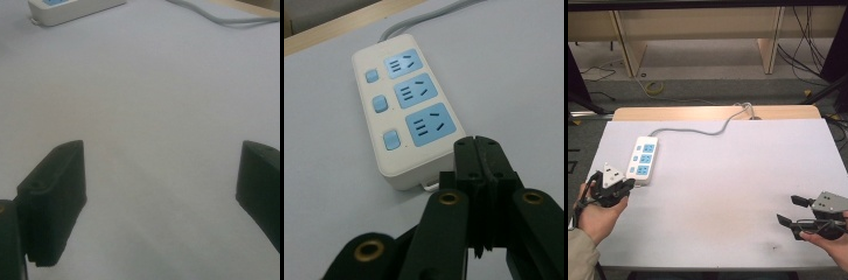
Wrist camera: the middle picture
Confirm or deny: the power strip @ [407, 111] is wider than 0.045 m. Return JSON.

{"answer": true}

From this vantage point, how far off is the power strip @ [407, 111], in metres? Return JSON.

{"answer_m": 0.213}

